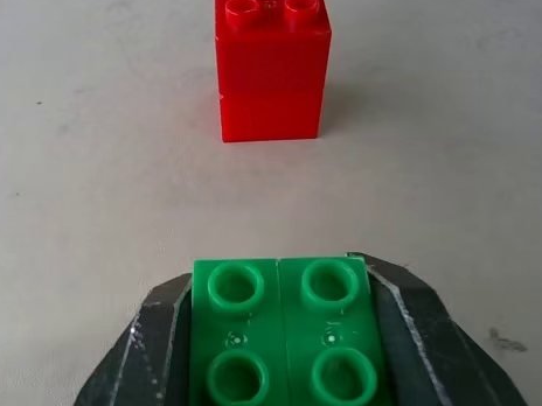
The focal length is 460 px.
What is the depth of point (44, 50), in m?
0.17
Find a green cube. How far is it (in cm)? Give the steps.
Location: (279, 349)
Endpoints: (190, 369), (384, 364)
Apparent span = sqrt((384 - 190)^2 + (369 - 364)^2) = 194 px
Physical span: about 3.2 cm
Distance from the camera = focal length * physical span / apparent span = 460 * 3.2 / 194 = 7.6 cm
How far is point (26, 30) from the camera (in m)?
0.18
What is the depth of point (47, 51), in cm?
17.0
